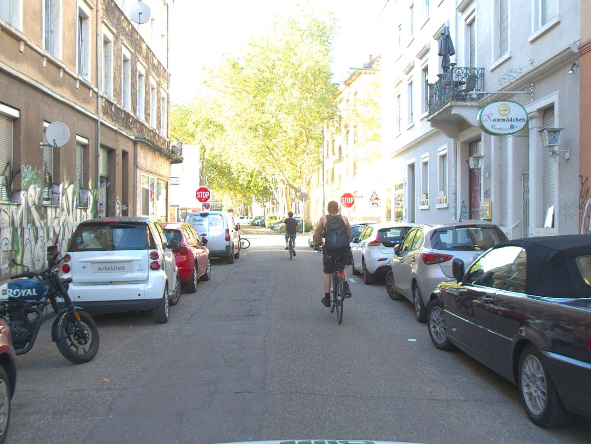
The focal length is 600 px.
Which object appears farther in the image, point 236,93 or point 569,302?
point 236,93

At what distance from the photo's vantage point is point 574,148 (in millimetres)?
11927

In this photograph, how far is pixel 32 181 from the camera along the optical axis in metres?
14.5

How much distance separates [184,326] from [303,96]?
2243 inches

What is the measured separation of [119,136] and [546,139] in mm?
15432

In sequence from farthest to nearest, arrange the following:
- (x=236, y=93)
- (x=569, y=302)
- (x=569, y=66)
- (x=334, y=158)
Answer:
(x=334, y=158), (x=236, y=93), (x=569, y=66), (x=569, y=302)

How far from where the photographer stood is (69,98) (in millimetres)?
17013

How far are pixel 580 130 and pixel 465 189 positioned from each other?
7.78m

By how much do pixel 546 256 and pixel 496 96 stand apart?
1183 cm

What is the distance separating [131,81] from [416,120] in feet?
39.5

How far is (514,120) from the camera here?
13707 millimetres

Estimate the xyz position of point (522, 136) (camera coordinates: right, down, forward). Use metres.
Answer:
(5.63, -2.02, 14.77)

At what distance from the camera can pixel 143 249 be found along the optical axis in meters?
8.85

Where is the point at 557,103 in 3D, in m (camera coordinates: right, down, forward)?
(5.58, -2.39, 12.67)

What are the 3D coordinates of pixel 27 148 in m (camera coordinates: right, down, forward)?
(-6.38, -1.65, 14.18)

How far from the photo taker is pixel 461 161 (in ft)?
63.8

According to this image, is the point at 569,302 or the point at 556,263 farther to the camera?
the point at 556,263

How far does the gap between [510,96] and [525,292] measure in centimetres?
1143

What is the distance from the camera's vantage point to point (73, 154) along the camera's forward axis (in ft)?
56.8

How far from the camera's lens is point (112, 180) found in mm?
21847

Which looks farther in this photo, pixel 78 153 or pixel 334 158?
pixel 334 158

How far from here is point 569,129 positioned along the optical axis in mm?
12155

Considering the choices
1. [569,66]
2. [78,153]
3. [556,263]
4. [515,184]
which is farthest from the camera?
[78,153]
